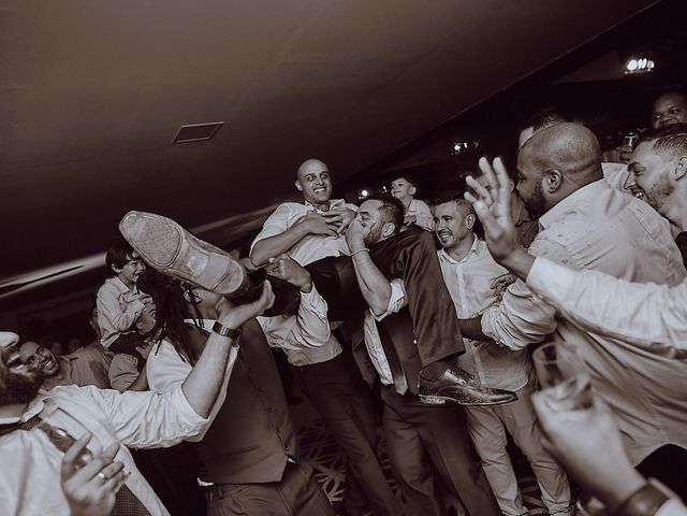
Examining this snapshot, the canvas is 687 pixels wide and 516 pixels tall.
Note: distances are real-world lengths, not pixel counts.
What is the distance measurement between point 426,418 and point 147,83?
233 centimetres

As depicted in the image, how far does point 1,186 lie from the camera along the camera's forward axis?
3.50m

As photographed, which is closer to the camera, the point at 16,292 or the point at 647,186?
the point at 647,186

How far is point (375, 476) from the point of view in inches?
99.3

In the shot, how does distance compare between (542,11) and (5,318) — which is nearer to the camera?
(542,11)

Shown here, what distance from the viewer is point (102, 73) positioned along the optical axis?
2.46 m

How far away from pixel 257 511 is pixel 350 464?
92 cm

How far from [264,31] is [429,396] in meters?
2.03

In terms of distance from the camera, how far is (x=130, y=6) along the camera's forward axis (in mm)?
1999

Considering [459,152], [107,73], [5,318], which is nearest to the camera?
[107,73]

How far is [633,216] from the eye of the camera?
164 cm

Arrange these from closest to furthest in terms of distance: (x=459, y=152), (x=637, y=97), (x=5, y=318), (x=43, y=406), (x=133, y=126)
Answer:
(x=43, y=406), (x=133, y=126), (x=637, y=97), (x=459, y=152), (x=5, y=318)

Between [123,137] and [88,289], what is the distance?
1046 cm

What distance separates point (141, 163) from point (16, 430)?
128 inches

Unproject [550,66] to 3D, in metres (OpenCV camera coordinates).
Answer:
(2.23, -2.07, 5.25)

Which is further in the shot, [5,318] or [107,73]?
[5,318]

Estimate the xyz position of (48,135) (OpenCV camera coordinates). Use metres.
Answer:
(-1.81, -0.75, 2.98)

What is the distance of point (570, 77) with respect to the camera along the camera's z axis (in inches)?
211

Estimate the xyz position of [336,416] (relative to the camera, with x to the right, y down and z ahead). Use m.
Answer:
(-0.04, 0.87, 2.67)

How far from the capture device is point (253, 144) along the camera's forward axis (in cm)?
474

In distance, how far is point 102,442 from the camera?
133cm

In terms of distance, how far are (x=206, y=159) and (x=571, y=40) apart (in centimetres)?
370

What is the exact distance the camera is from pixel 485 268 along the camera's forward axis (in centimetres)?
256
